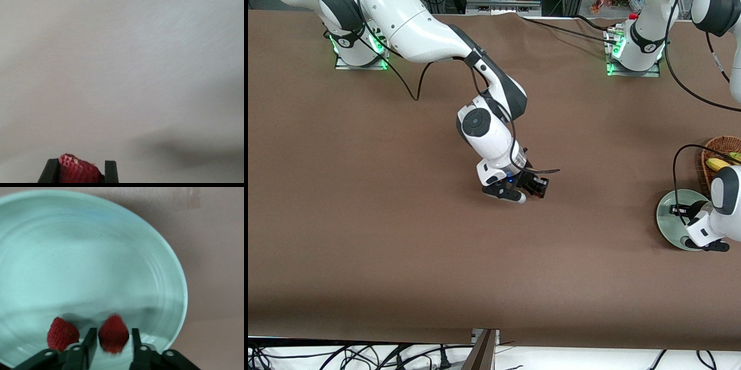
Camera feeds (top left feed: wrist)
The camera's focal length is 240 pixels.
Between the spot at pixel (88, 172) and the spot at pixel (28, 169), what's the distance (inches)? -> 8.6 in
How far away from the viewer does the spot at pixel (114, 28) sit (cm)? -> 23.7 cm
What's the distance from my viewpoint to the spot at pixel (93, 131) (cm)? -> 26.6 cm
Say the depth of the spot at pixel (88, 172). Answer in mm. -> 145 mm
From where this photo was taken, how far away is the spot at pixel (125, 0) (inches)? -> 8.9 in
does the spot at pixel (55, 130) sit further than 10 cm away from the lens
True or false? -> true
